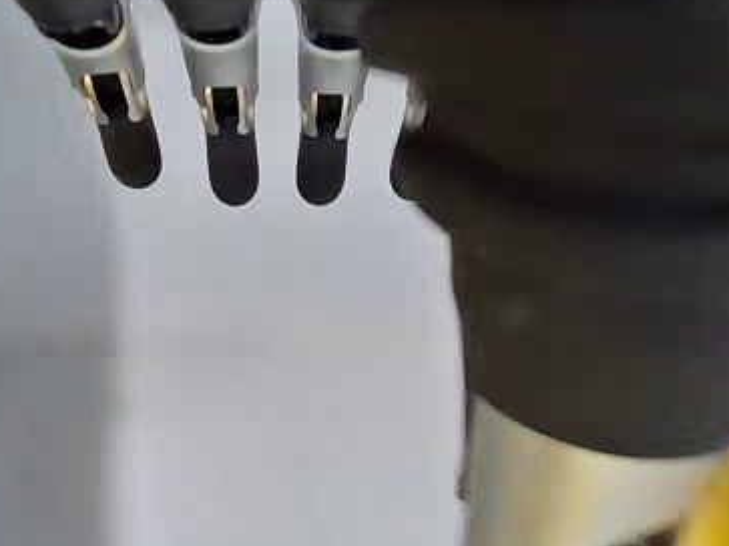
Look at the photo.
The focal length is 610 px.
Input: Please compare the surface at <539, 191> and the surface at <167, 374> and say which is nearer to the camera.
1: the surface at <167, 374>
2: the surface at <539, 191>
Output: 2: the surface at <539, 191>
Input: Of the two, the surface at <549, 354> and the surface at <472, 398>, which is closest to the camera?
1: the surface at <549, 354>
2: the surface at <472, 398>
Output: 1: the surface at <549, 354>
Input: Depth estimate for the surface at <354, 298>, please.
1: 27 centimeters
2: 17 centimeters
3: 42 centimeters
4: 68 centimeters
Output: 4: 68 centimeters
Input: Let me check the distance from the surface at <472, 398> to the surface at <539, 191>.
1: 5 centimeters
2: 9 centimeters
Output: 2: 9 centimeters
